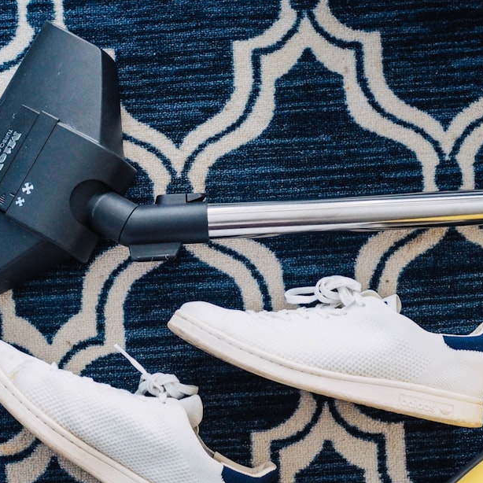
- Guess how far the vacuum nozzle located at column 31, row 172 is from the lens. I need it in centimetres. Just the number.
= 79.8
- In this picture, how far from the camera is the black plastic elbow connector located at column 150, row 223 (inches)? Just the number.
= 31.2
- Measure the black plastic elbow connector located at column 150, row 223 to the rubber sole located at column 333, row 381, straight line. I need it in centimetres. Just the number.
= 21.3
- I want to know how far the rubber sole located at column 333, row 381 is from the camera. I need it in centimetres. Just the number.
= 80.5
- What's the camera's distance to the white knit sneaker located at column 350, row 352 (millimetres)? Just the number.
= 804
